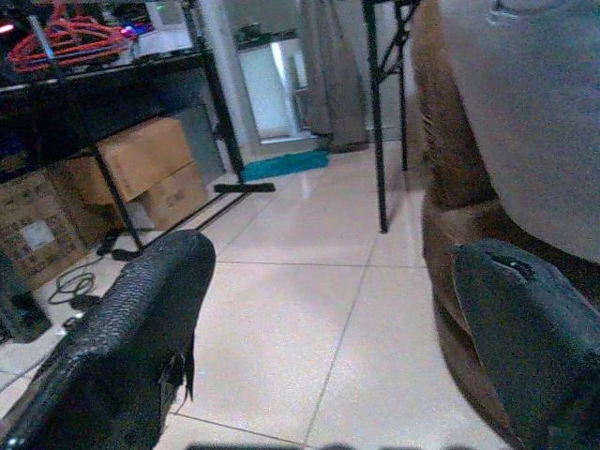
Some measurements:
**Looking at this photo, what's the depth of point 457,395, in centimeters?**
69.6 centimeters

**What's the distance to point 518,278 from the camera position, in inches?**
3.0 inches

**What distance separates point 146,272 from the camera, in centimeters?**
7.2 centimeters

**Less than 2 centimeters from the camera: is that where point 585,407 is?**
nope

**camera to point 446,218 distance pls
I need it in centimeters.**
57.1 centimeters

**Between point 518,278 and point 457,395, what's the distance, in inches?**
28.7 inches

